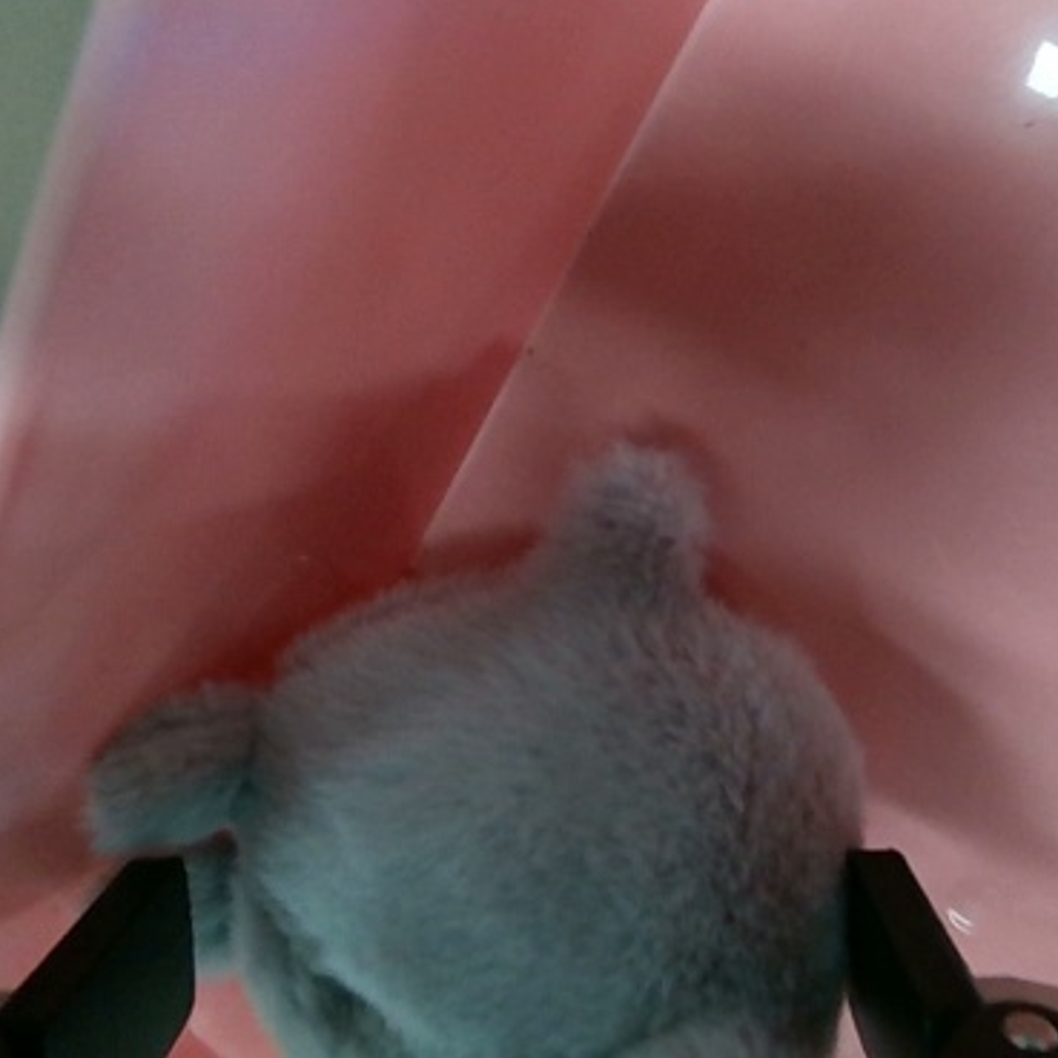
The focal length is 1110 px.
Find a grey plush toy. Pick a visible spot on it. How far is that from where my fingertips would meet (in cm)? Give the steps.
Where the fingertips would meet: pixel (519, 873), depth ≈ 16.4 cm
Grey plush toy: pixel (514, 878), depth ≈ 12.9 cm
Forward = object depth - fingertip depth = 12.9 - 16.4 = -3.5 cm
Right of the fingertips ≈ 0.2 cm
Down from the fingertips ≈ -1.2 cm
Total distance = sqrt(forward^2 + right^2 + down^2) = sqrt((-3.5)^2 + 0.2^2 + (-1.2)^2) = 3.7 cm
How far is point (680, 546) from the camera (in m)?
0.149
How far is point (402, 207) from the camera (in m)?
0.128
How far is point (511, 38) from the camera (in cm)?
12.4
